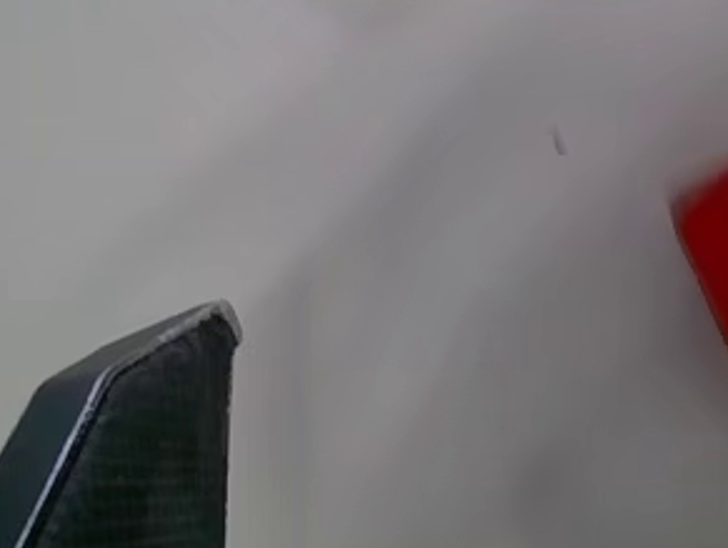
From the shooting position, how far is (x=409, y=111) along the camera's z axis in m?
0.143

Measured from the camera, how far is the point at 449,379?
0.126 metres

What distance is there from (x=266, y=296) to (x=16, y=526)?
71mm

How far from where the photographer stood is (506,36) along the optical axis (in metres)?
0.143

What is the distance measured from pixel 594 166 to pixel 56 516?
87mm

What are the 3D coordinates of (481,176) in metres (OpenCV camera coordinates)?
(0.017, -0.014, 0.136)

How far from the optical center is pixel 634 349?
4.73 inches

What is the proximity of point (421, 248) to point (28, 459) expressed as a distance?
7.1cm

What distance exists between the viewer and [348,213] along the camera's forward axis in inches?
5.49

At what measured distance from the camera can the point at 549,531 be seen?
0.371ft

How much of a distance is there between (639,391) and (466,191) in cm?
3.7

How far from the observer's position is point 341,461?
4.84 inches

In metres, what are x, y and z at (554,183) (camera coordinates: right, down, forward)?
(0.026, -0.012, 0.133)

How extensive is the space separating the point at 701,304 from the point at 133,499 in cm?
7.3

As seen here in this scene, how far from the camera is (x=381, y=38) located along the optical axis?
14.8cm

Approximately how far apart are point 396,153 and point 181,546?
7.1cm

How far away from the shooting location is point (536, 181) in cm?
13.4

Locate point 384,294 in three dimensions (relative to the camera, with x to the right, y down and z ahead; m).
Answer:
(0.003, 0.003, 0.133)
